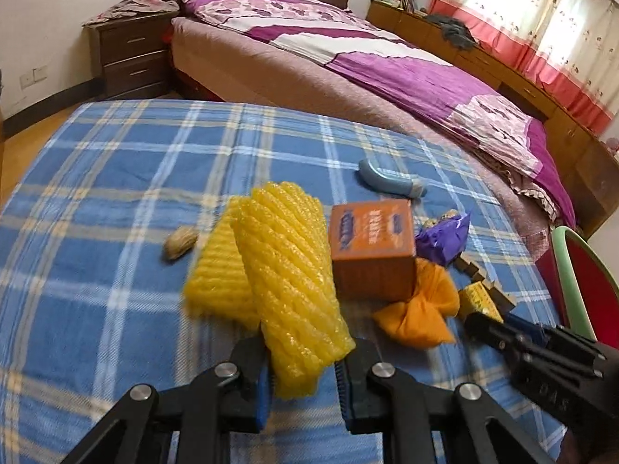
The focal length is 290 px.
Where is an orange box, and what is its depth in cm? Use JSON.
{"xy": [372, 240], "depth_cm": 14.8}
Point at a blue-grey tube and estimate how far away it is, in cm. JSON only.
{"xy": [411, 188], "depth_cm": 26.0}
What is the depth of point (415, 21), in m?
2.221
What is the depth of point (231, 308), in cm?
14.3
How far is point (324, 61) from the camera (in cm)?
80.8
